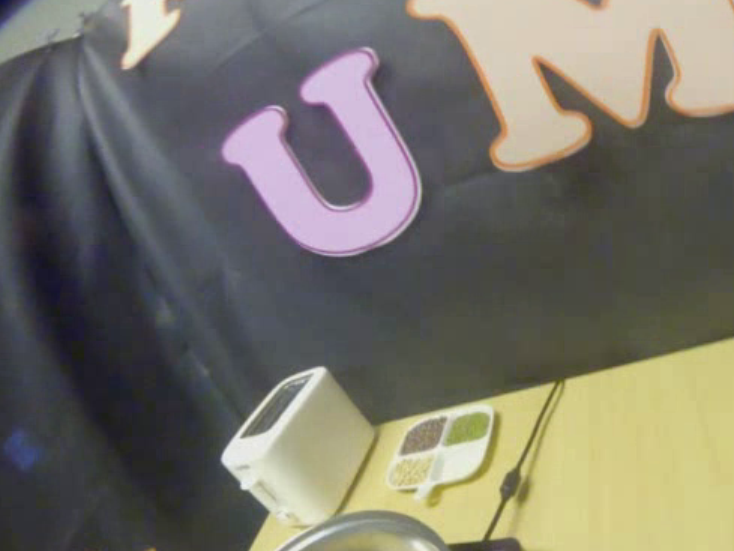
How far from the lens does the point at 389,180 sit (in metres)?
0.615

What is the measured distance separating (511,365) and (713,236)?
350mm

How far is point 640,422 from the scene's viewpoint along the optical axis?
47.2cm

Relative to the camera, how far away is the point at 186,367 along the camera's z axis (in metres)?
0.946

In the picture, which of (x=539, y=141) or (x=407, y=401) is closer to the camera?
(x=539, y=141)

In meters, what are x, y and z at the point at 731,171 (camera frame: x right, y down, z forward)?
(0.393, -0.166, 0.434)

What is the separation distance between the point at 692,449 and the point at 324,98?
25.79 inches

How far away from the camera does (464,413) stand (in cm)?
67.3

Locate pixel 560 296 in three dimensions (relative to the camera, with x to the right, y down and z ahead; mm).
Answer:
(248, 27, 587)

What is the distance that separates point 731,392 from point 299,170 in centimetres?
65.0

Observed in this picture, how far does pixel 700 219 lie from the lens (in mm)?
474

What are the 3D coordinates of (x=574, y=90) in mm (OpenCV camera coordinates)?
(203, -249, 480)

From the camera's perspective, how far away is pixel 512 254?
590 mm

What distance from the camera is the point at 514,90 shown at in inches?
19.93

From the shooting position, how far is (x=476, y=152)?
0.557 m

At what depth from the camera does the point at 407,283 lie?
66.6 cm

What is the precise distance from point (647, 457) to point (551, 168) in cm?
39.4

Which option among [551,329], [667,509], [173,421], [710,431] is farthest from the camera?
[173,421]

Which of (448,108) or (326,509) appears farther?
(326,509)

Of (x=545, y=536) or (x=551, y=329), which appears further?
(x=551, y=329)

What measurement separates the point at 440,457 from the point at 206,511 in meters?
0.534

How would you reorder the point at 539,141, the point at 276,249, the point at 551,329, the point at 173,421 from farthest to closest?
the point at 173,421, the point at 276,249, the point at 551,329, the point at 539,141

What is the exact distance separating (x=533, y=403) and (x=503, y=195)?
33.6 cm
